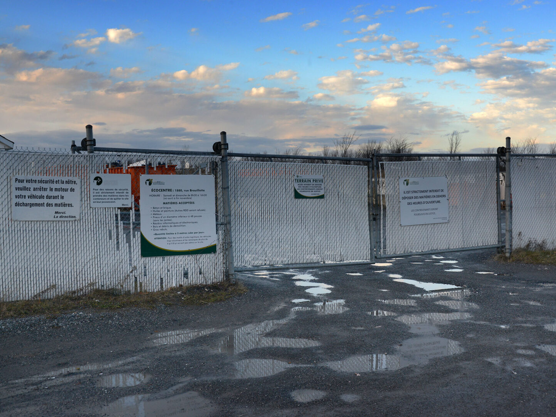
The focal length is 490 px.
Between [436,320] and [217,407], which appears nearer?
[217,407]

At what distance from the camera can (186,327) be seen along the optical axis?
6.17 metres

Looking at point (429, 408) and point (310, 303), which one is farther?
point (310, 303)

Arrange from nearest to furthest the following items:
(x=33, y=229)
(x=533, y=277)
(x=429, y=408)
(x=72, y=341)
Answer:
(x=429, y=408), (x=72, y=341), (x=33, y=229), (x=533, y=277)

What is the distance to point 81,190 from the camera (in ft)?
24.0

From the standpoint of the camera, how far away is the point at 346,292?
8.11m

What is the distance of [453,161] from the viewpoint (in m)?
10.7

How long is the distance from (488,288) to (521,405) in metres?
4.82

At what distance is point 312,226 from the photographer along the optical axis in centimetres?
906

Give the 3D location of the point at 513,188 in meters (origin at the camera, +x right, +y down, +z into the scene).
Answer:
(5.52, -0.47, 11.43)

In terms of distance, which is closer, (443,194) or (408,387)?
(408,387)

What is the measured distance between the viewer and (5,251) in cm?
692

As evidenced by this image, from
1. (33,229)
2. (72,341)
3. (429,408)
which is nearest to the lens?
(429,408)

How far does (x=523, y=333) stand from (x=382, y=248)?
4265 millimetres

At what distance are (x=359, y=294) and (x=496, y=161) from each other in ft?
18.3

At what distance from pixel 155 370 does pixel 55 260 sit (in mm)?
3364

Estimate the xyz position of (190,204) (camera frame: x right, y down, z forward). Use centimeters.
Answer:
(-146, -7, 806)

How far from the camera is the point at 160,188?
784cm

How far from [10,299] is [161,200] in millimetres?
2577

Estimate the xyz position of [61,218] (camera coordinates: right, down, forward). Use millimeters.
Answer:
(-3206, 146, 7210)

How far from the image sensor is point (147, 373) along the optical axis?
4612mm

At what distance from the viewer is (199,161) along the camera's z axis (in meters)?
8.14

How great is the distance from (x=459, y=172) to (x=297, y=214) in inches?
166
